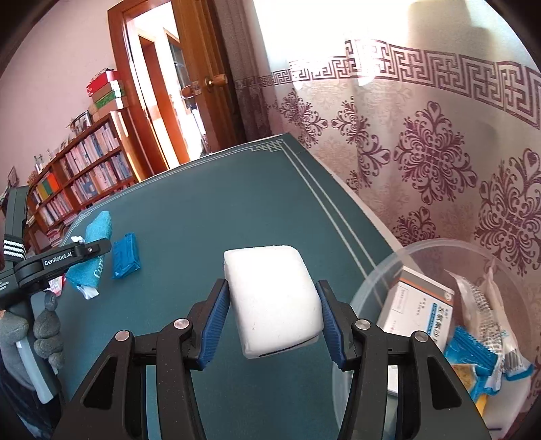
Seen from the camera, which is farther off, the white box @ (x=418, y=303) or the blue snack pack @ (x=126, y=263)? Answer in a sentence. Comparing the blue snack pack @ (x=126, y=263) and the white box @ (x=418, y=303), the more distant object is the blue snack pack.
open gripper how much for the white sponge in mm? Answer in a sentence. The span of the white sponge from edge to edge is 43 mm.
